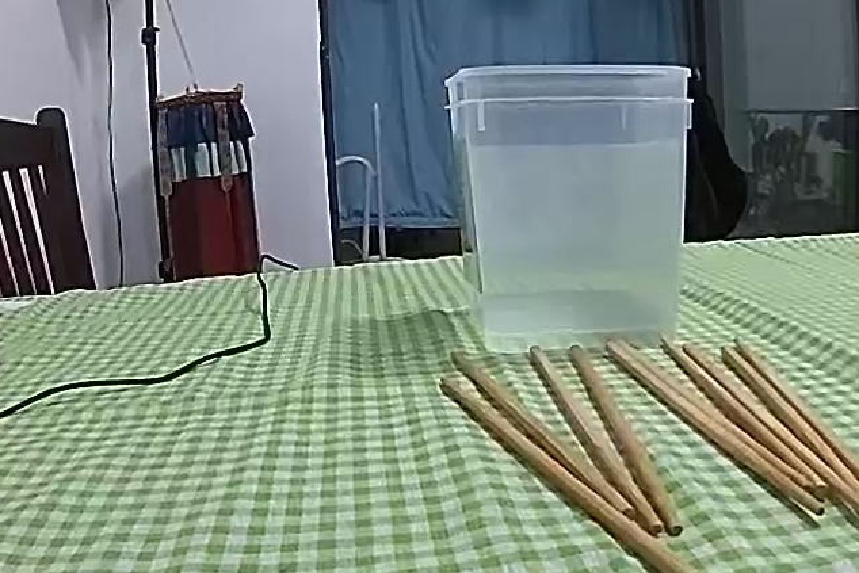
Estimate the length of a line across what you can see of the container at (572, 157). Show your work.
Physical size ≈ 14.1 cm
Edges: (461, 209), (684, 203)
Size in pixels = √((684 − 461)² + (209 − 203)²) = 223 px
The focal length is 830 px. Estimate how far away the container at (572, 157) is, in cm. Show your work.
Depth = focal length × physical size / size in pixels = 830 × 14.1 / 223 = 52.5 cm
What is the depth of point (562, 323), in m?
0.519
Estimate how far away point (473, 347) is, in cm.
53.3
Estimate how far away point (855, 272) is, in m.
0.730
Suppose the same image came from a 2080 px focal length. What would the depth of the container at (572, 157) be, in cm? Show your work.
Depth = focal length × physical size / size in pixels = 2080 × 14.1 / 223 = 131.5 cm
